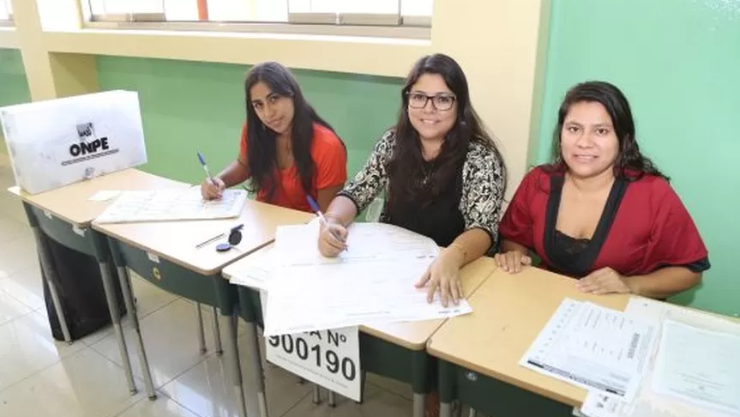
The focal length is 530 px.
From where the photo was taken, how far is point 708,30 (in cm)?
158

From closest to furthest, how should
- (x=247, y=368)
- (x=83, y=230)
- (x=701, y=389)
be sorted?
(x=701, y=389)
(x=83, y=230)
(x=247, y=368)

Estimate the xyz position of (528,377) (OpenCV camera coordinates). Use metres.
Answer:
(0.30, 0.32, 1.02)

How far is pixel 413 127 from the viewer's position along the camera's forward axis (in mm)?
1692

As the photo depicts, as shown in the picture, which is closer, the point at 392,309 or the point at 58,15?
the point at 392,309

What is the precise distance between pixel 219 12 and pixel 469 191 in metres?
2.01

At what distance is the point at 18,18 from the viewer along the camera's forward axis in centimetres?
361

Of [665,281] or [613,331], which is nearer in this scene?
[613,331]

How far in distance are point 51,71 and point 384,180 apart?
2867 mm

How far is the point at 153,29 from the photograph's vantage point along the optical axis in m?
3.18

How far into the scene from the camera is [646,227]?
4.68ft

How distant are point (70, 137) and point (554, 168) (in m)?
1.87

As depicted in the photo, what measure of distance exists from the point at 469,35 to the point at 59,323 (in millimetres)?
2163

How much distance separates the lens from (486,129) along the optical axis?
190 centimetres

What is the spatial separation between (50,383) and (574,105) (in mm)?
2248

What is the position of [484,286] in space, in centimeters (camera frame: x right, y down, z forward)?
(29, 20, 135)

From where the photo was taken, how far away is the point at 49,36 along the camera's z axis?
137 inches

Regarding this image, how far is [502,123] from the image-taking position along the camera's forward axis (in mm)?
1892

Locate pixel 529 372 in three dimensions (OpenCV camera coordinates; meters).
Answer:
(0.31, 0.32, 1.03)

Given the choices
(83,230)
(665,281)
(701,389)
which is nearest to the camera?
(701,389)

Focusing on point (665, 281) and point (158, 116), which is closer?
point (665, 281)

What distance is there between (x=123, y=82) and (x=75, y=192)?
1.70 metres

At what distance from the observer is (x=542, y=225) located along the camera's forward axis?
1568 mm
